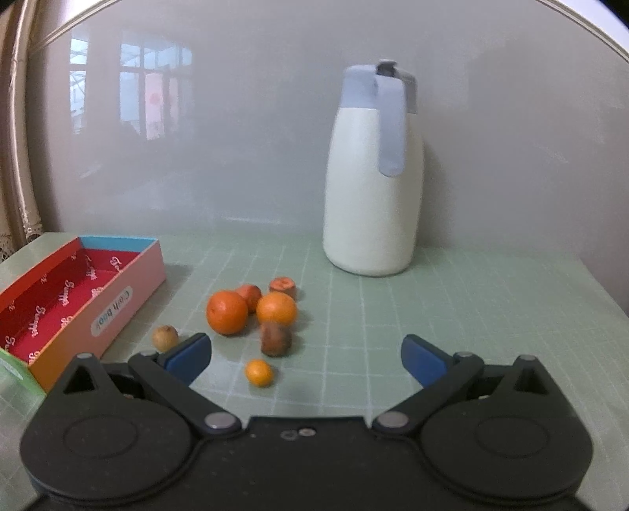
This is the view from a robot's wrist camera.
Assess: is the brownish fruit @ (276,337) narrow enough for a finger spread of 2 inches?
(a) No
(b) Yes
=> b
in the image, relative to the white jug, is the box @ (70,304) left or right?
(a) right
(b) left
=> b
Toward the box @ (70,304): must the brownish fruit @ (276,337) shift left or right in the frame?
(a) right
(b) left
=> b
Starting at the box @ (70,304) in the picture, would you move down or up to reach the white jug?
(a) down
(b) up
=> b
Pick down or up: on screen, which way is the white jug from the brownish fruit @ (276,337)?
(a) down
(b) up
=> b
